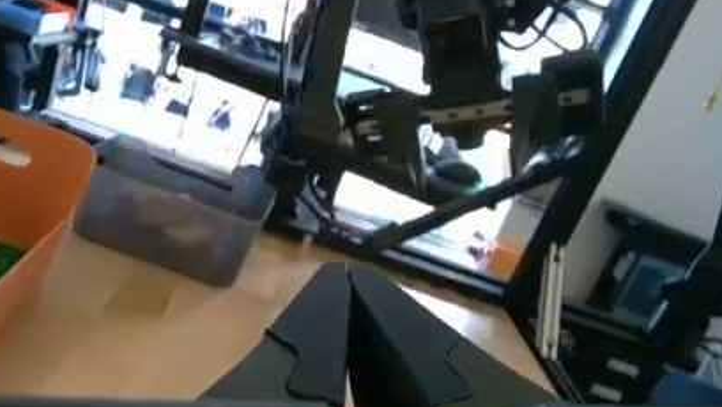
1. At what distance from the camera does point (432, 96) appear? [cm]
~46.5 cm.
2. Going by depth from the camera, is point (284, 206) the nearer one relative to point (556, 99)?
Nope.
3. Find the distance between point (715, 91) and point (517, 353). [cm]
~325.3 cm.
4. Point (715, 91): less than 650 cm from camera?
Yep.
